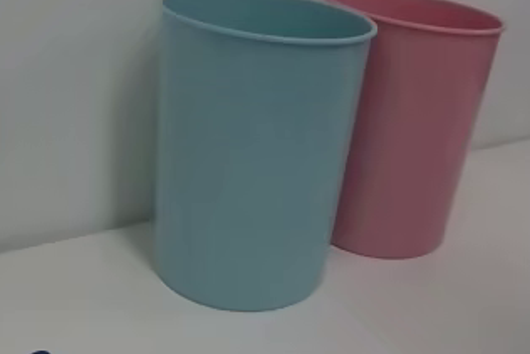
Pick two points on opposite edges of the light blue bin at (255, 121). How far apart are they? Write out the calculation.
Actual span ≈ 13.9 cm
Edges: (158, 145), (345, 157)
Apparent span = sqrt((345 - 158)^2 + (157 - 145)^2) = 187 px
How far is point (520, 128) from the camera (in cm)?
94.1
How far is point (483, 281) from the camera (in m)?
0.591
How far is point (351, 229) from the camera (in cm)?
60.3
